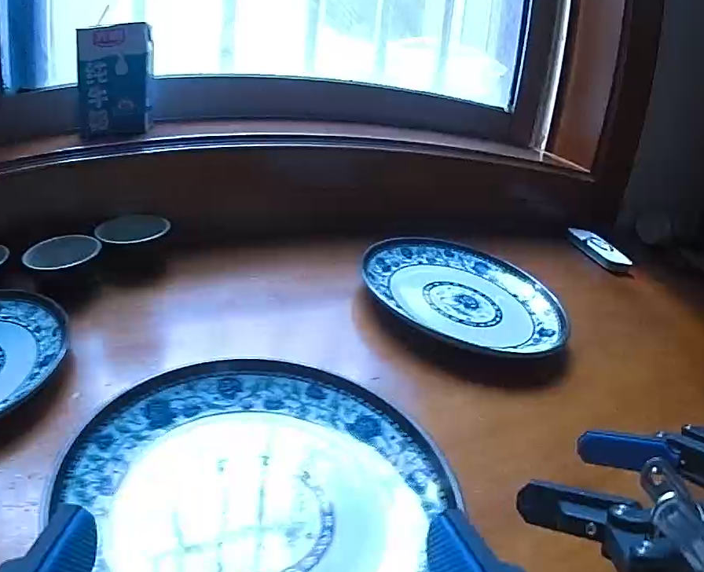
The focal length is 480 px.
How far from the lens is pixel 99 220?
35.8 centimetres

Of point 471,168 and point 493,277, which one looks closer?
point 493,277

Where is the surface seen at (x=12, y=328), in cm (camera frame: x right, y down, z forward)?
(-21.7, 1.9, 25.4)

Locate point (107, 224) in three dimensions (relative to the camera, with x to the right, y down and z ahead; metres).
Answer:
(-0.194, -0.057, 0.352)

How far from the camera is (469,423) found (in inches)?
10.36

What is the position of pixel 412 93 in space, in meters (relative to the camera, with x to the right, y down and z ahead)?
(0.080, -0.237, 0.557)

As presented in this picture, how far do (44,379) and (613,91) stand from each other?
73.1 centimetres

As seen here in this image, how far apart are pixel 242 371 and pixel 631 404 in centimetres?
28.6

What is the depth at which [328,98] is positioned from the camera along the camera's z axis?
0.513 meters

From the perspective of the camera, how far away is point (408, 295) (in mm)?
368

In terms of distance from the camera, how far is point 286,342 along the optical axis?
29.7cm

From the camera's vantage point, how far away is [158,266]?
0.355m

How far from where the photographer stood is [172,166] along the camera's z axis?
37.2 centimetres

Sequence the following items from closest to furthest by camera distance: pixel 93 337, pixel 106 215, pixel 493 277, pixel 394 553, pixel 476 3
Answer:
pixel 394 553 → pixel 93 337 → pixel 106 215 → pixel 493 277 → pixel 476 3

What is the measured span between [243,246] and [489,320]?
21.2 cm

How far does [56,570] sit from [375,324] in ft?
0.908

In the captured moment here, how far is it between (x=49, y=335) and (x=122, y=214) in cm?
14.6

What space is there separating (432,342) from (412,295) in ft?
0.174

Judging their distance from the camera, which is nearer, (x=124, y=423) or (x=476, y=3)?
(x=124, y=423)

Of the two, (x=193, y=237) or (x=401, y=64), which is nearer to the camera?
(x=193, y=237)

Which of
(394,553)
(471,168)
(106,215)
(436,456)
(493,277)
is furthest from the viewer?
(471,168)

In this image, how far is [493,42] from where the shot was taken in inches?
24.67

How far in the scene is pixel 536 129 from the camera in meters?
0.671
